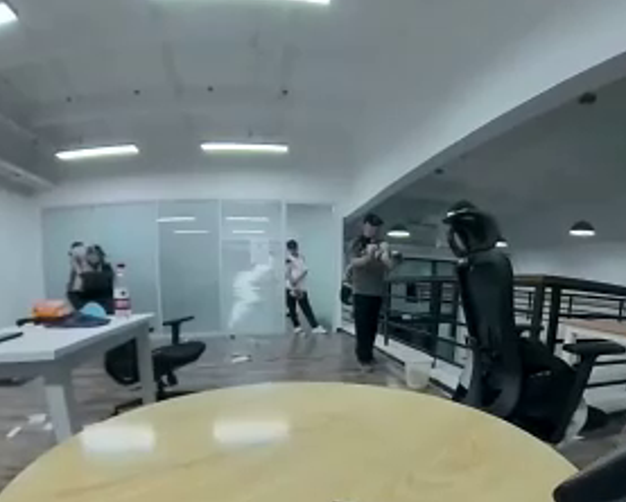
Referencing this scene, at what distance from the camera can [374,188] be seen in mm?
4883

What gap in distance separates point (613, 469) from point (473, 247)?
3.809 ft

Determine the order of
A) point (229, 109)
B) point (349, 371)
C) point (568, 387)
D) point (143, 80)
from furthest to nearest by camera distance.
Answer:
point (229, 109)
point (143, 80)
point (349, 371)
point (568, 387)

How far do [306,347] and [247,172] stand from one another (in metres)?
3.162

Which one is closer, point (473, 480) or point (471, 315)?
point (473, 480)

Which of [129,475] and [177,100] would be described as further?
[177,100]

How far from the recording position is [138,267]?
18.599ft

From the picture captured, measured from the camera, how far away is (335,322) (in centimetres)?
606.4

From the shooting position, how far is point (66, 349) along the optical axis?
742mm

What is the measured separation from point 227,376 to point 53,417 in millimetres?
2689

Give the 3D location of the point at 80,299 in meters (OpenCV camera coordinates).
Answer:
(-1.580, 0.242, 2.118)

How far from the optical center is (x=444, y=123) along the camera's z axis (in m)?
3.069

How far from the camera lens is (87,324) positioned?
3.740 ft

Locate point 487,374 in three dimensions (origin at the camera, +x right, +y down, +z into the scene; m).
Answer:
(0.674, 0.446, 1.150)

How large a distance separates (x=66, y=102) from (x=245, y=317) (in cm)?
448.9

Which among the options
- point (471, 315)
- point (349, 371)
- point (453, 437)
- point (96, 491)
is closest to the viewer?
point (96, 491)

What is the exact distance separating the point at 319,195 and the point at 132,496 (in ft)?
19.941

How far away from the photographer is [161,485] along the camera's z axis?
261mm

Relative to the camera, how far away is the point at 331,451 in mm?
330

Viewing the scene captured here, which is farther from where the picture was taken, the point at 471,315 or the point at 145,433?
the point at 471,315

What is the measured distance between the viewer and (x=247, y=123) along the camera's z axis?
5.984 m

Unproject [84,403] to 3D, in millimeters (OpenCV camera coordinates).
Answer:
(-1884, 1099, 2317)

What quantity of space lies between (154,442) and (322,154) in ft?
20.232
